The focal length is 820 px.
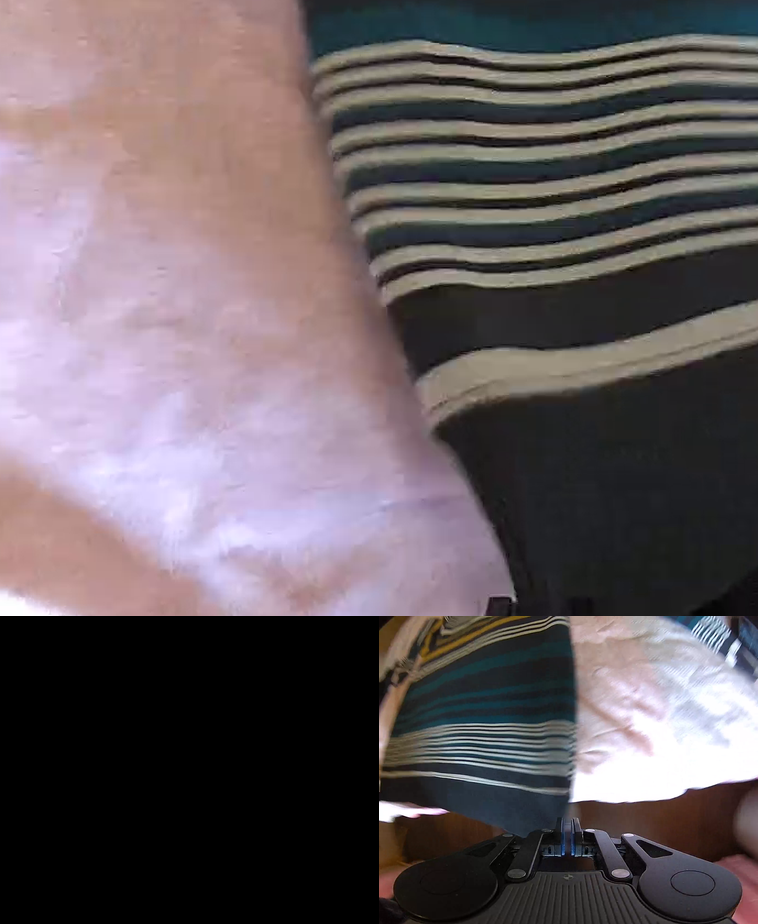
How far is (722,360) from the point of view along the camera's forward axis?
0.634ft

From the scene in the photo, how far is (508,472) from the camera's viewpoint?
0.604ft

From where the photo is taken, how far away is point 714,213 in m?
0.20

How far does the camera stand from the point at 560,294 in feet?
0.64

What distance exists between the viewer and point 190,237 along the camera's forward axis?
7.72 inches

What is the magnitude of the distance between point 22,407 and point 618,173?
0.521 ft

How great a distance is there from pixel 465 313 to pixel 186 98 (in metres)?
0.09

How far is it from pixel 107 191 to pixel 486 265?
9.6cm

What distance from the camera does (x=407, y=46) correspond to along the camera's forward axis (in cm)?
20.5

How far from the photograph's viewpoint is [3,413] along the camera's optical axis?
0.18 m

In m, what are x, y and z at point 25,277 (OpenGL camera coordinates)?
(-0.089, 0.010, -0.192)

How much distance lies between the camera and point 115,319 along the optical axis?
0.19 m

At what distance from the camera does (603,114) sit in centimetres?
20.7

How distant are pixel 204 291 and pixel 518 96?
92mm

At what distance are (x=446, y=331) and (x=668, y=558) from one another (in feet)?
0.26

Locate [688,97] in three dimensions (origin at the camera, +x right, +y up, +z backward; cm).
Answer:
(8.1, 6.0, -20.9)

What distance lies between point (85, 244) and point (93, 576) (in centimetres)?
7.9

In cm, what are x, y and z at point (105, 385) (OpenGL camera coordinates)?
(-6.5, -1.6, -18.7)
